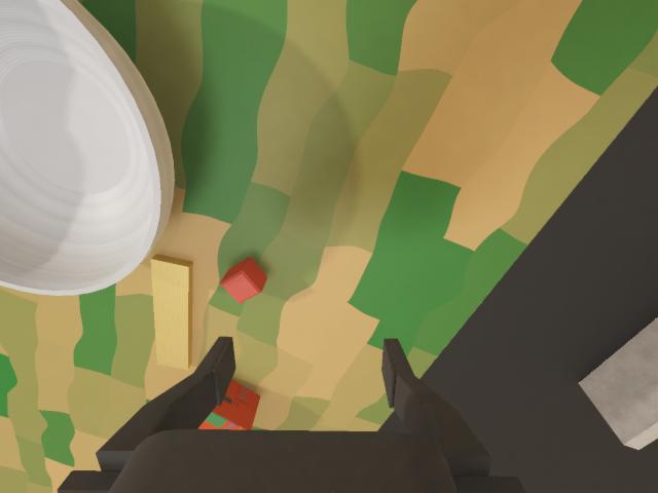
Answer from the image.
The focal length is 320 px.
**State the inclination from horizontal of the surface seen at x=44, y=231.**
41°

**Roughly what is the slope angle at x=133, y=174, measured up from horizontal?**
26°

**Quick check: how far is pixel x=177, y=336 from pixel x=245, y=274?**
9.8 centimeters

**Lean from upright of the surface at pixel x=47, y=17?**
56°

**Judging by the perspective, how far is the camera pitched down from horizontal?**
61°

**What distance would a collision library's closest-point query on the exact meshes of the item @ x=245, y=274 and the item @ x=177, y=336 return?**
2.6 centimeters

